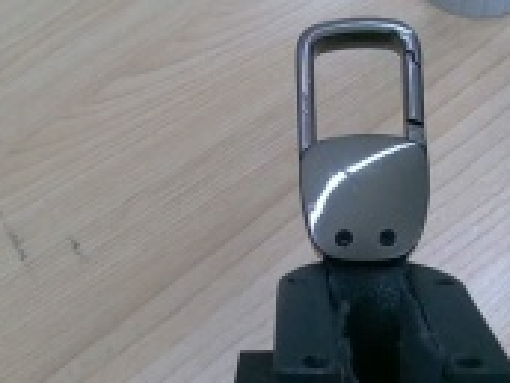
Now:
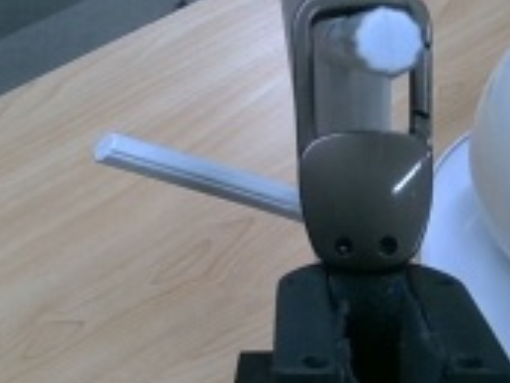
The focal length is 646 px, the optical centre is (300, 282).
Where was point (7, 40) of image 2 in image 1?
out of view
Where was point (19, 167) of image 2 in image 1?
out of view
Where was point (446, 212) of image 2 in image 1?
out of view
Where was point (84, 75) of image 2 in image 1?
out of view
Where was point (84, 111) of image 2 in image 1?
out of view
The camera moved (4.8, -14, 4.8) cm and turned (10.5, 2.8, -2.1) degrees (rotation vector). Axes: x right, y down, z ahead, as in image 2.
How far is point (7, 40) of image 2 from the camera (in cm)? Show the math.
Same point in image 1: out of view, so can't triangulate
Depth by eye ≈ 140.3 cm
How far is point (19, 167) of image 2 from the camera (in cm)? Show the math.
Same point in image 1: out of view, so can't triangulate
Depth by eye ≈ 36.9 cm
